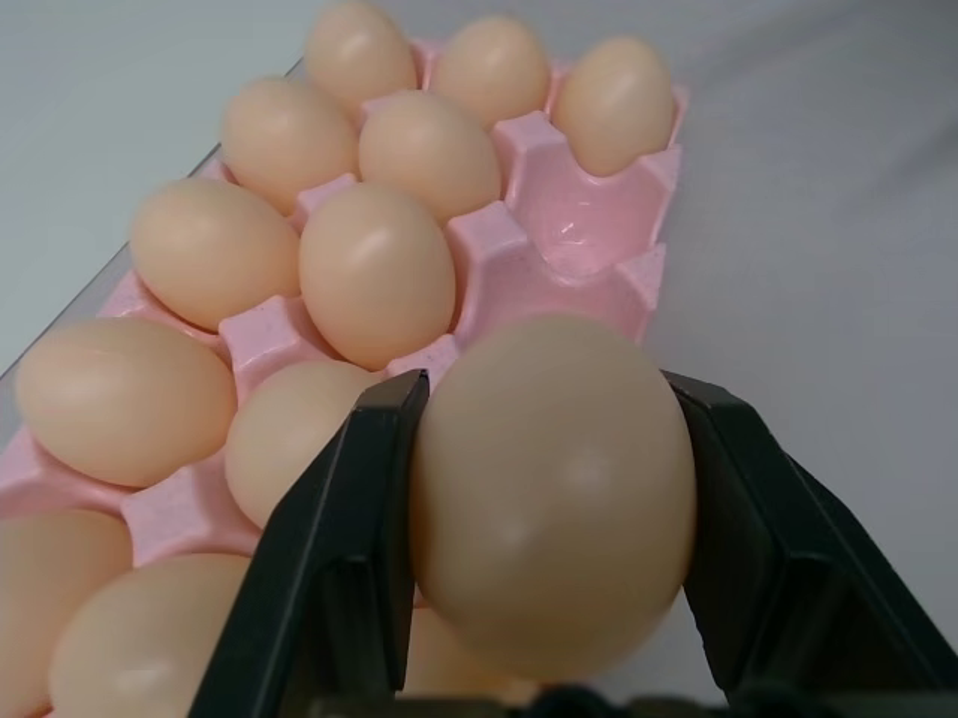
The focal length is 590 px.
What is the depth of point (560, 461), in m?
0.069
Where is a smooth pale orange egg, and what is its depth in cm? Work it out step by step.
Location: (214, 250)
Edge pixels: (143, 279), (281, 217)
Size in the image = sqrt((281 - 143)**2 + (279 - 217)**2) = 151 px
True size ~ 3.4 cm
Distance from the camera = focal length * true size / size in the image = 590 * 3.4 / 151 = 13.3 cm
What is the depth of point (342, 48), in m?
0.179
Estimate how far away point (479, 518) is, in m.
0.070
